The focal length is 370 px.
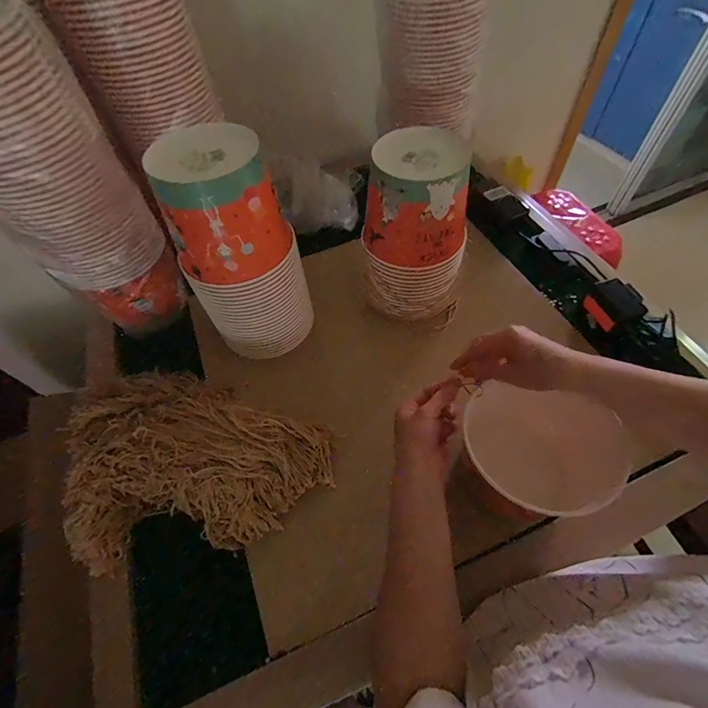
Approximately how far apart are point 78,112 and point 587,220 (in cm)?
110.8

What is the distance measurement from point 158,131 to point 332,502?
0.59 m

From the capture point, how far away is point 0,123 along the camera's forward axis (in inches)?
14.77

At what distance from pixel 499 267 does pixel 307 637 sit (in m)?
0.65

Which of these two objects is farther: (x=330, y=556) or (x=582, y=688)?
(x=330, y=556)

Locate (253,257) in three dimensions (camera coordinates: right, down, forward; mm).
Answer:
(-126, -120, 464)

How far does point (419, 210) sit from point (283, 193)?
0.39 metres

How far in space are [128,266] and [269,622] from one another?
0.50m

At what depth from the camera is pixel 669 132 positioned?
68.59 inches

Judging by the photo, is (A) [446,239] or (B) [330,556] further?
(A) [446,239]

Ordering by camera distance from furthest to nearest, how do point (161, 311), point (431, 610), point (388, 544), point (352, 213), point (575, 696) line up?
1. point (352, 213)
2. point (161, 311)
3. point (388, 544)
4. point (431, 610)
5. point (575, 696)

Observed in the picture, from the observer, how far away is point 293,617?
1.393ft

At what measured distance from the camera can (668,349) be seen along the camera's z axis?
55.1cm

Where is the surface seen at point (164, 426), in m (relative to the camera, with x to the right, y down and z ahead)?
(-0.247, 0.095, 0.484)

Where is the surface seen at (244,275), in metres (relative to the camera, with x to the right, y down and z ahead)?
(-0.140, -0.101, 0.476)

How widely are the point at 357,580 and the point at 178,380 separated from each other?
1.241 feet

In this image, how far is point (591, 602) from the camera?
332 mm

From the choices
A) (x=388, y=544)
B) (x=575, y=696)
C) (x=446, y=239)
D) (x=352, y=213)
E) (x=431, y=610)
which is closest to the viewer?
(x=575, y=696)

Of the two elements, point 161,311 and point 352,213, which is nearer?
point 161,311

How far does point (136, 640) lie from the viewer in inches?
16.39

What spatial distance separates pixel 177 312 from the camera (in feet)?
2.14

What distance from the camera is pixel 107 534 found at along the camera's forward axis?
1.528ft

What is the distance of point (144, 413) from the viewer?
51.1 cm
